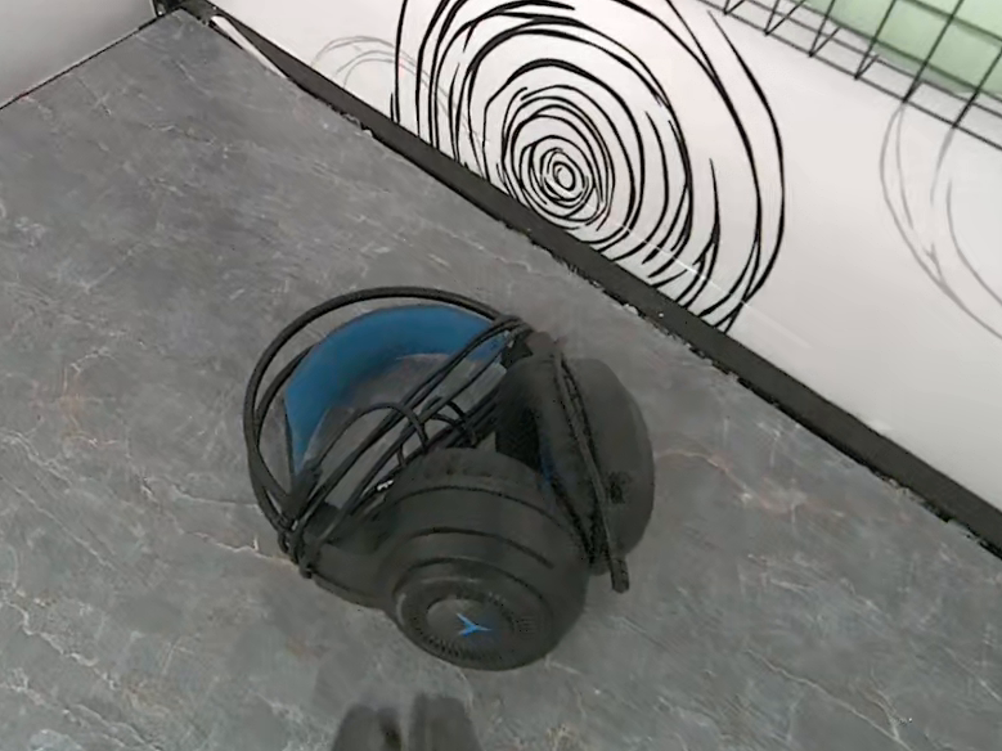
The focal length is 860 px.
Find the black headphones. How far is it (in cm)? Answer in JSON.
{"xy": [463, 455], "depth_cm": 38.9}
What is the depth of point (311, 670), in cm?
42.2
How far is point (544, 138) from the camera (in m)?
0.611
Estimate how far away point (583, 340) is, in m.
0.546
